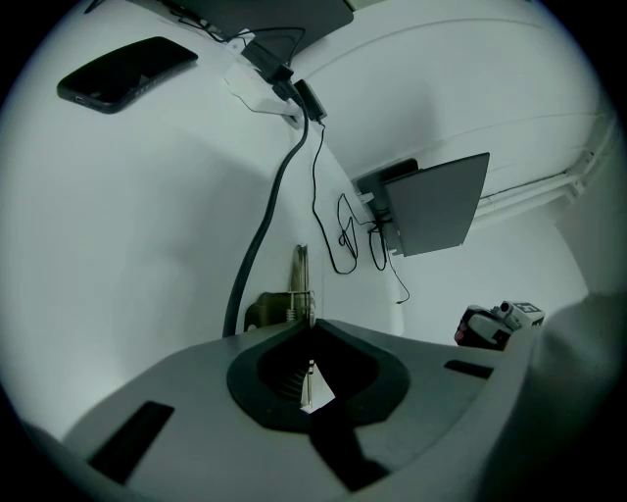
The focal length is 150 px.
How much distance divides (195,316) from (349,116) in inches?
23.81

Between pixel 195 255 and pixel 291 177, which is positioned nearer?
pixel 195 255

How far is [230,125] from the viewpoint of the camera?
0.126 metres

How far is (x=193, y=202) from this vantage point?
87 mm

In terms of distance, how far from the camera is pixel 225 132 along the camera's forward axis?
120 millimetres

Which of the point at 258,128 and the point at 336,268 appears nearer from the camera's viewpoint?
the point at 258,128

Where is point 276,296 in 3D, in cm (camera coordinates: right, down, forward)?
(-2.9, 3.9, 11.7)

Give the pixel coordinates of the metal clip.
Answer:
[300,278]

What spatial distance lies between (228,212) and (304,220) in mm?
107

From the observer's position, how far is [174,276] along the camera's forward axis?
0.069m

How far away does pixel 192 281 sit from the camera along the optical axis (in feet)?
0.254

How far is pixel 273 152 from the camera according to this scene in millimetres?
181

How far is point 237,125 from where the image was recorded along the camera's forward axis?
0.441 ft

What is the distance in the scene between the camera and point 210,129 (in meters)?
0.104

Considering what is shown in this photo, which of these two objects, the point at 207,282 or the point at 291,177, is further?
the point at 291,177

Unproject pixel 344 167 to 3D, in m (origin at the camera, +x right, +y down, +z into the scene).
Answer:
(0.133, -0.336, 0.556)

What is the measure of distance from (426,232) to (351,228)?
0.500m

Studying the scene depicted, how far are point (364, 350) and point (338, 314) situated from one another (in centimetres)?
16.1
